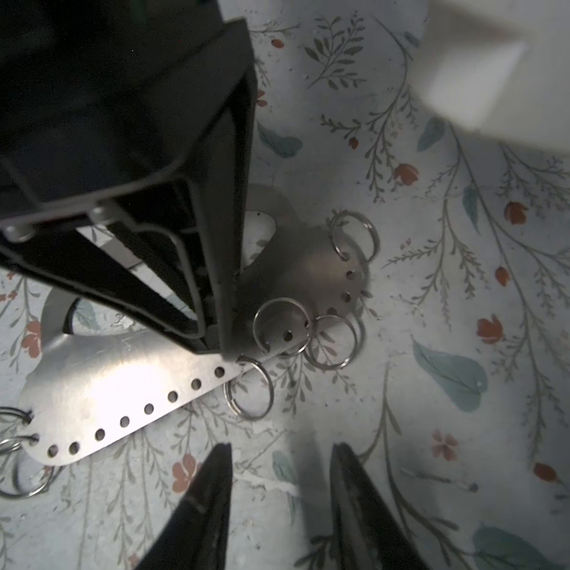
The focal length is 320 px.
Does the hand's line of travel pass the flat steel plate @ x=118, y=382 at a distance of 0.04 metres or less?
no
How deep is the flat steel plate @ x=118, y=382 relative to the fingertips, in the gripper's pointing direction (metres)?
0.042
